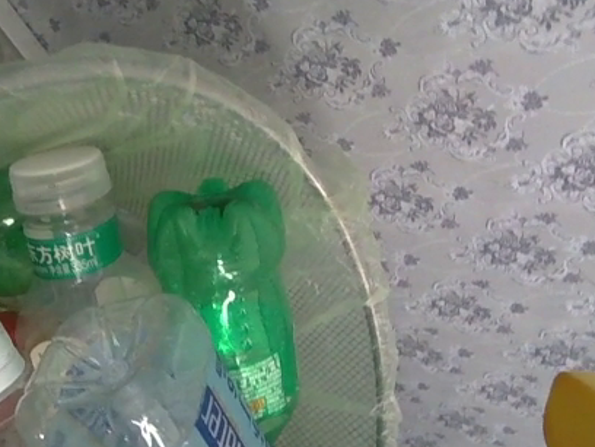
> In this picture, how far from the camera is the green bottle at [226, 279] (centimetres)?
The green bottle at [226, 279] sits about 24.1 cm away.
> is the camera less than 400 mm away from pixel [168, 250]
yes
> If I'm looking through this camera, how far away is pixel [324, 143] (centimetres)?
The camera is 42.0 cm from pixel [324, 143].
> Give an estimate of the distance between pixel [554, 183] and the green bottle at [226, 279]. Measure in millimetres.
229 mm
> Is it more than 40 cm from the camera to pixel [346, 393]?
no
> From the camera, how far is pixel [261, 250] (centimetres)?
About 25.1 cm.
